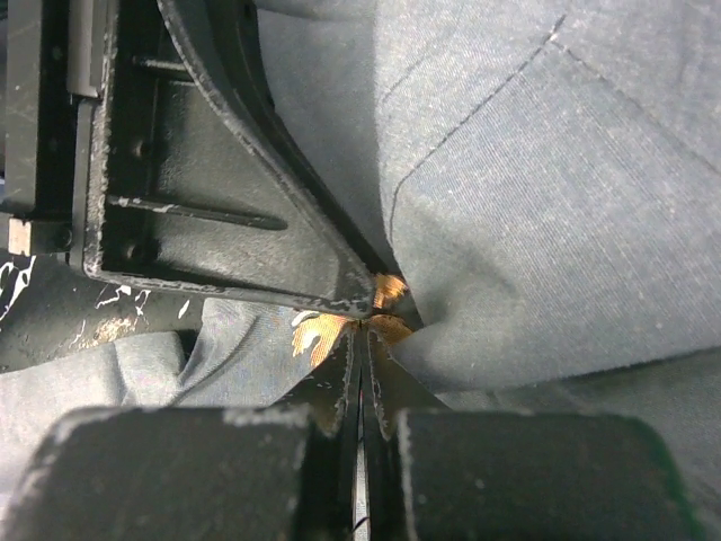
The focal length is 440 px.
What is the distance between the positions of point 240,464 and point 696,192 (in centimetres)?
7.9

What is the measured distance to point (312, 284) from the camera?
13.4 centimetres

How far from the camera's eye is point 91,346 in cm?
22.6

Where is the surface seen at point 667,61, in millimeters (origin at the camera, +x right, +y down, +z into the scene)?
(50, -35, 72)

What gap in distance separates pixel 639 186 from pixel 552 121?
20mm

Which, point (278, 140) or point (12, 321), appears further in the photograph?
point (12, 321)

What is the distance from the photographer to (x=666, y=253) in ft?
0.241

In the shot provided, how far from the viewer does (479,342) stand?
102 millimetres

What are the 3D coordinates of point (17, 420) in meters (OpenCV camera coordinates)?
(-0.196, 0.082, 0.246)

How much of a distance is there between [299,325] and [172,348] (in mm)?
69

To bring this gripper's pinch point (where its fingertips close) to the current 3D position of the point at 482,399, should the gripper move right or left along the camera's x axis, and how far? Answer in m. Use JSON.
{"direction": "right", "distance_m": 0.035}

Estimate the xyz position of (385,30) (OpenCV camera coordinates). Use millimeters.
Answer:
(5, -60, 107)

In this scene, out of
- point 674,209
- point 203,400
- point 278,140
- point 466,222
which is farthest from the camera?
point 203,400

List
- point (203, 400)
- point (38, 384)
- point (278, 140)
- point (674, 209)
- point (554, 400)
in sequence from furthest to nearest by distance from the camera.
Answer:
point (38, 384) → point (203, 400) → point (278, 140) → point (554, 400) → point (674, 209)

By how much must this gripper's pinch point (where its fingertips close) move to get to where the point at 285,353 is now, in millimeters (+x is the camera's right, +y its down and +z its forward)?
(-29, 11, 21)

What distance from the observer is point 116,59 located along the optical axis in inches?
4.61

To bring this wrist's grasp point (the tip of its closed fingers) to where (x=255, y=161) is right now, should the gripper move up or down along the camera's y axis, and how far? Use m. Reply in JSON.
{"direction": "up", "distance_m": 0.053}

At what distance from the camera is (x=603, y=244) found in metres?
0.079

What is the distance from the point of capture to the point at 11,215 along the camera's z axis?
0.119 m

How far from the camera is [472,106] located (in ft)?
0.300

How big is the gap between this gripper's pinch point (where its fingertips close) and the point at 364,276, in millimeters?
26

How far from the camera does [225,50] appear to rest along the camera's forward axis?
141 mm

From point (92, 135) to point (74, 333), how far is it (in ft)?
0.503

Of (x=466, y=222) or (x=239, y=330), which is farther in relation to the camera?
(x=239, y=330)

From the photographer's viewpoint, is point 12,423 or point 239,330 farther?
point 12,423

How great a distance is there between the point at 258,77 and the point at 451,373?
0.426ft

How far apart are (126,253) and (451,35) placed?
0.108 m
